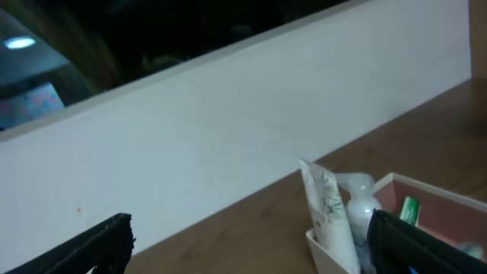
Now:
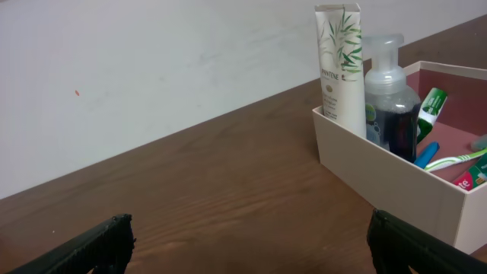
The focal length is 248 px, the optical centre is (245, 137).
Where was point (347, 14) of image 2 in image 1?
[325, 176]
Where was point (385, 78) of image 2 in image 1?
[365, 212]
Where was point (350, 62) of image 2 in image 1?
[333, 211]
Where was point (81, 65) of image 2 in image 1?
[85, 185]
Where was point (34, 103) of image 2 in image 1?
[35, 226]
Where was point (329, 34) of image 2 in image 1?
[313, 182]
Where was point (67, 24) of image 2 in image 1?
[73, 152]
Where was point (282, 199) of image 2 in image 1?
out of view
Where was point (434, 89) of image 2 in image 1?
[407, 198]
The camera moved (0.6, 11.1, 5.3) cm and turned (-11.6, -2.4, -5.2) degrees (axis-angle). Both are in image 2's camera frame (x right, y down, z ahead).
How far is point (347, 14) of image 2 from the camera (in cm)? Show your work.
Same point in image 1: (325, 176)
Lens distortion: small
Without the rotation = (325, 176) rotated by (11.6, 2.4, 5.2) degrees = (334, 133)
Shift in y = 133 - 14 = 119 px
Pixels from centre = 133 - 137 = -4 px
Depth = (focal length * move down - pixels from centre * move ahead) / shift = (248 * 11.1 - (-4) * 5.3) / 119 = (2752.8 - (-21.2)) / 119 = 2774 / 119 = 23.3 cm
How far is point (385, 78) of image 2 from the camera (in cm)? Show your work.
Same point in image 1: (365, 212)
Lens distortion: small
Without the rotation = (365, 212) rotated by (11.6, 2.4, 5.2) degrees = (368, 171)
Shift in y = 171 - 78 = 93 px
Pixels from centre = 171 - 137 = 34 px
Depth = (focal length * move down - pixels from centre * move ahead) / shift = (248 * 11.1 - 34 * 5.3) / 93 = (2752.8 - 180.2) / 93 = 2572.6 / 93 = 27.7 cm
